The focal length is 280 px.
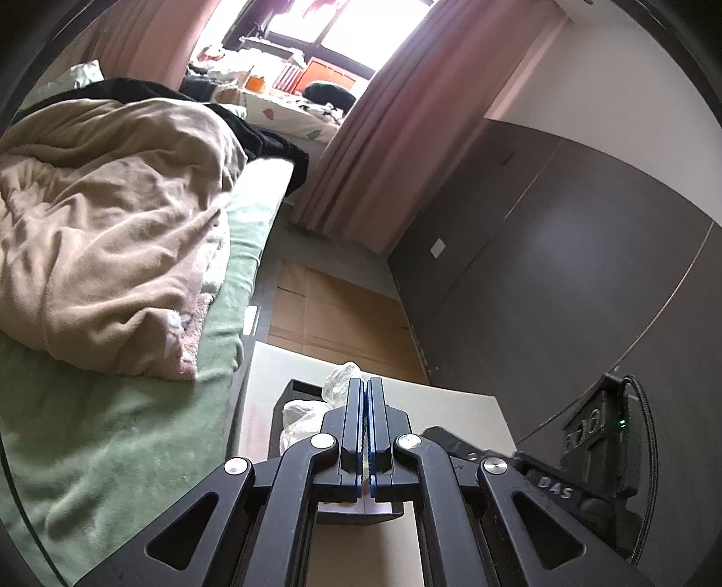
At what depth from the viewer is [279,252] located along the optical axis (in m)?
1.29

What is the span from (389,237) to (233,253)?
133.4 centimetres

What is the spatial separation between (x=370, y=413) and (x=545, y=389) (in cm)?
80.7

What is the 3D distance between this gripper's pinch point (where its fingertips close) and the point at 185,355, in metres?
0.20

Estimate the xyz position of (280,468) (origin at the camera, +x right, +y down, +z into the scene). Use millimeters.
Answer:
(-23, 42, 66)

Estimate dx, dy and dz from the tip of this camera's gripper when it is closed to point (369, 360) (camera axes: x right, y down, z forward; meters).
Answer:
(0.025, 0.147, 0.942)

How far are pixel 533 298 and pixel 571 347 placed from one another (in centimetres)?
22.7

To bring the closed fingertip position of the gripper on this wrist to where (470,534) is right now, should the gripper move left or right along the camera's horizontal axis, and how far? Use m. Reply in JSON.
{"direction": "right", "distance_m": 0.023}

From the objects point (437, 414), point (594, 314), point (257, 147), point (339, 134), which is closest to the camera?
point (437, 414)

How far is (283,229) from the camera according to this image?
57.74 inches

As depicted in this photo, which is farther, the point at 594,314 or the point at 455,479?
the point at 594,314

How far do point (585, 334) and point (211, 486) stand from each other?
34.11 inches

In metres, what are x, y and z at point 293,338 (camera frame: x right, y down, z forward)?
(-0.244, 0.088, 0.961)

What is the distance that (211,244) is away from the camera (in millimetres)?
361

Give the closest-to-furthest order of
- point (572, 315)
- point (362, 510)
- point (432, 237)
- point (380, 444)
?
point (380, 444) < point (362, 510) < point (572, 315) < point (432, 237)

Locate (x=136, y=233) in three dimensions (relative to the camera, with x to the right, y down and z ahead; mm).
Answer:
(-263, -94, 233)

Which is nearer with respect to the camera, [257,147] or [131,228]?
[131,228]

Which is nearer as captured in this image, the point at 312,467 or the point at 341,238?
the point at 312,467

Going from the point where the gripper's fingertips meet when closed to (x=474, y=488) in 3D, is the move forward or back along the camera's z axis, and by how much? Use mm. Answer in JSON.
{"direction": "back", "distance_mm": 69}

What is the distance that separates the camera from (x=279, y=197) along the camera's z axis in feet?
2.33

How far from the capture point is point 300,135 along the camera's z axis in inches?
49.74

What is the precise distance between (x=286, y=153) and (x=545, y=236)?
1.03 metres

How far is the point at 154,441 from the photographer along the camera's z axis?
6.63 inches

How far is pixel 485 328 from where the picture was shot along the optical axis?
0.96 metres

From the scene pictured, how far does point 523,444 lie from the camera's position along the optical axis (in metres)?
0.67

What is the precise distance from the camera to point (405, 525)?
0.23 meters

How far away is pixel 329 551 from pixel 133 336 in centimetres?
26.0
